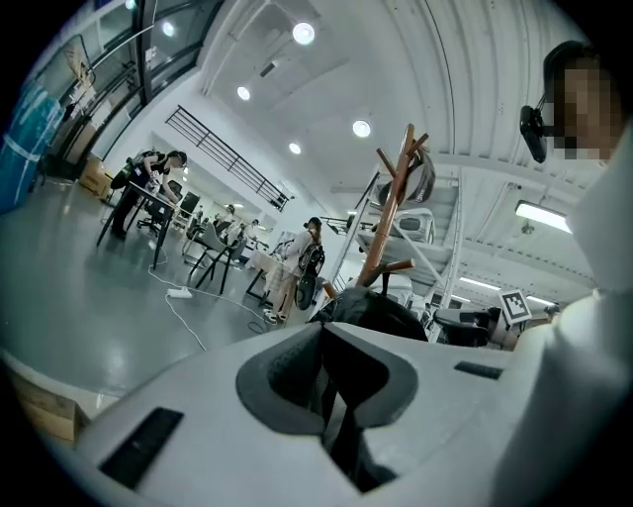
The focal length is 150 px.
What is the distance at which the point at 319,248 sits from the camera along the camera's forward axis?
6.337 feet

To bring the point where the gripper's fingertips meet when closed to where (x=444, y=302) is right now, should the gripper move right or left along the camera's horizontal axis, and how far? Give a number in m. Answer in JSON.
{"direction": "right", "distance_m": 0.518}

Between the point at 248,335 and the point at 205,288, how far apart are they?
3.023ft

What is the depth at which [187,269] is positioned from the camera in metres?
1.763

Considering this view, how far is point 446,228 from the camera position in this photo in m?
1.007

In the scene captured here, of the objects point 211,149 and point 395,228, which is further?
point 211,149

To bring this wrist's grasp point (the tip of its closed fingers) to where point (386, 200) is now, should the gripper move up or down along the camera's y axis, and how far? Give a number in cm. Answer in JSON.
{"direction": "up", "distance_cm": 19.5}

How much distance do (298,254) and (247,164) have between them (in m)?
5.394

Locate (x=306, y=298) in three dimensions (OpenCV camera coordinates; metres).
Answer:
(-0.161, 0.618, 1.840)

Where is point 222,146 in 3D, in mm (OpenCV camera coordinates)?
(-3472, -3737, 4161)

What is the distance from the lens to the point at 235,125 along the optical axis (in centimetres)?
417.0

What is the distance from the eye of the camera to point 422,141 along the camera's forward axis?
33.6cm

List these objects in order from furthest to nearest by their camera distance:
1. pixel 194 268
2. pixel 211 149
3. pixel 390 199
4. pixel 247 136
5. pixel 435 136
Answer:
pixel 247 136 > pixel 211 149 > pixel 194 268 > pixel 435 136 > pixel 390 199

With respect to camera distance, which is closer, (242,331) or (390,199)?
(390,199)

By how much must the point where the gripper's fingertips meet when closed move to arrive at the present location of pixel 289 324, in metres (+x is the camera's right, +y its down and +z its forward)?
(-0.415, 0.973, 1.804)

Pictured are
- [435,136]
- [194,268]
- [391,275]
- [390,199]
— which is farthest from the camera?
[194,268]

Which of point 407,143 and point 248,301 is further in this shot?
point 248,301

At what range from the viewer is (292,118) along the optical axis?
4.079 meters

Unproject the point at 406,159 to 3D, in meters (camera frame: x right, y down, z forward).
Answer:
(0.264, -0.274, 0.375)

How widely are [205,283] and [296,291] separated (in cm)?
128.2

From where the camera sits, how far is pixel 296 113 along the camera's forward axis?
12.619 ft

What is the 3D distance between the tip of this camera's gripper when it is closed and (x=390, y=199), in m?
0.354

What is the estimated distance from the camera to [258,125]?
14.672 ft

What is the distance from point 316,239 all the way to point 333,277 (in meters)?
1.201

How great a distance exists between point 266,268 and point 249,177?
4848 millimetres

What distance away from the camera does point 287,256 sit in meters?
1.941

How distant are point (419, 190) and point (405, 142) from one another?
197mm
